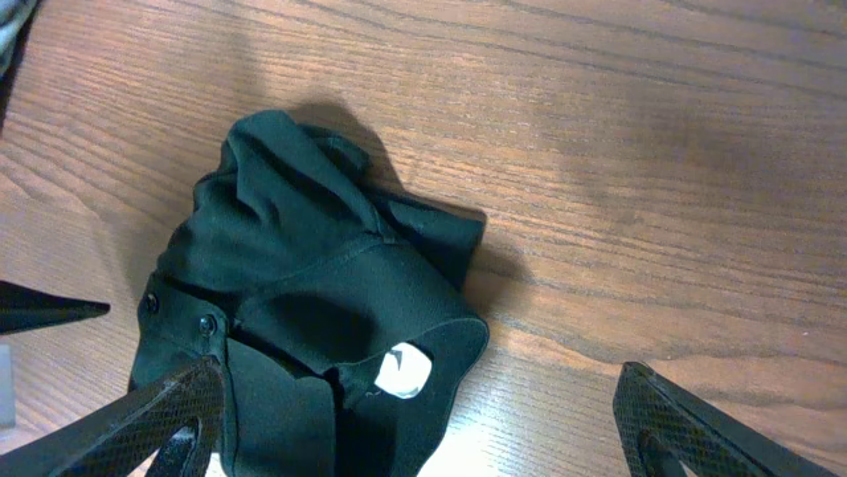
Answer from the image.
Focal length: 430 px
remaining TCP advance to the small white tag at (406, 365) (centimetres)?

about 13.0 centimetres

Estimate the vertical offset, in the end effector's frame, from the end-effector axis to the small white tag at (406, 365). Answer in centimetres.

10.5 centimetres down

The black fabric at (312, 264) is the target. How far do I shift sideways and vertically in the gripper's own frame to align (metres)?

0.069 metres left, 0.058 metres down

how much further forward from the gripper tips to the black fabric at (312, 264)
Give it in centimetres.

about 16.9 centimetres

